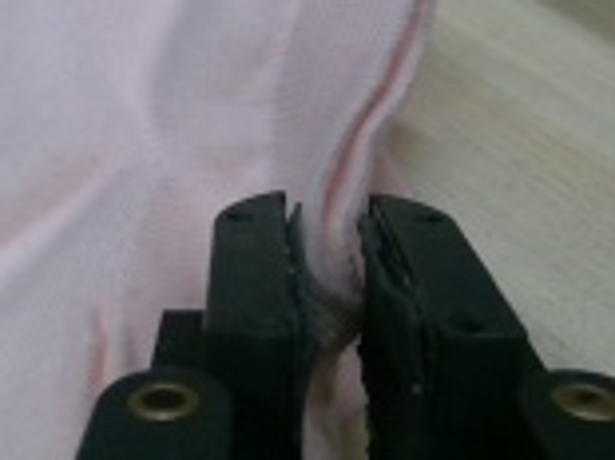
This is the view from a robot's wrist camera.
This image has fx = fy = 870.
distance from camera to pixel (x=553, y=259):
5 inches.
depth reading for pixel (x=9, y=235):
5 inches.
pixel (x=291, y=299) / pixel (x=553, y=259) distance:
3 inches.
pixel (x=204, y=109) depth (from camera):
5 inches.
